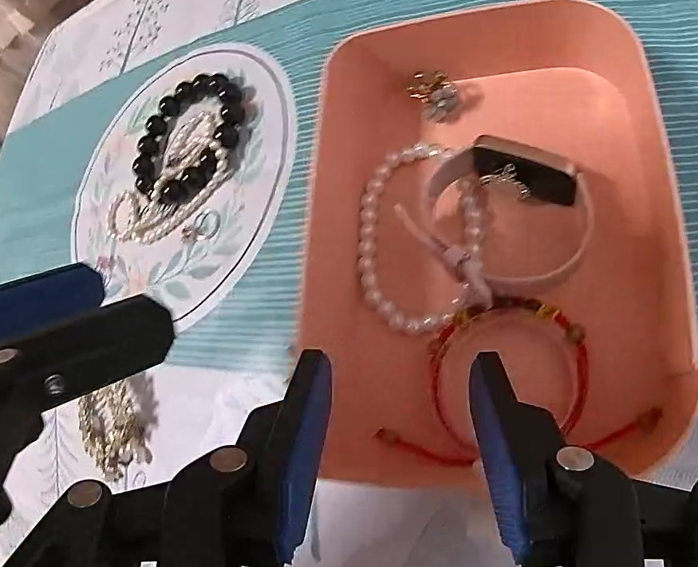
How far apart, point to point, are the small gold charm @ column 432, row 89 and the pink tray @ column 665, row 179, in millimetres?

114 millimetres.

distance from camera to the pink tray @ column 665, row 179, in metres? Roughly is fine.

0.13 metres.

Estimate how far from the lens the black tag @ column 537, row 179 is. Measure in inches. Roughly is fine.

7 inches.

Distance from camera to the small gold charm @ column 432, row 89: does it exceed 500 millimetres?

No.

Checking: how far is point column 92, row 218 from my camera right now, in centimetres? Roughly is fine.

32 centimetres.

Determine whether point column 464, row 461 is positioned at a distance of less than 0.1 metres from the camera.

No.

